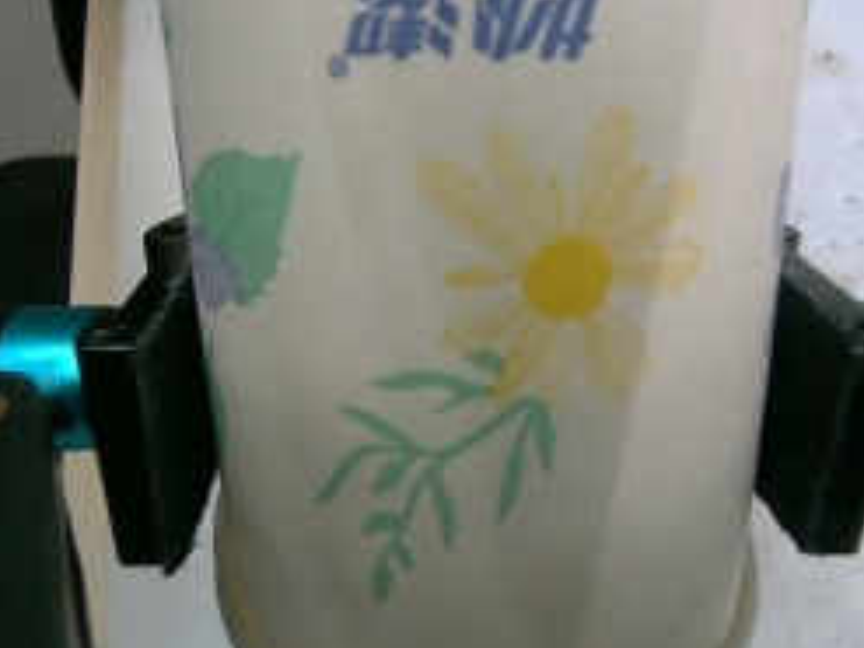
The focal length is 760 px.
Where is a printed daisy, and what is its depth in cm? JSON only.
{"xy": [578, 243], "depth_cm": 6.4}
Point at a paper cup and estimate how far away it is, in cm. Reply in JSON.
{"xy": [487, 61], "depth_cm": 6.0}
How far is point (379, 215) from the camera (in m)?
0.06
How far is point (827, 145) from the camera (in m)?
0.21
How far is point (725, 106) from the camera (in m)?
0.06
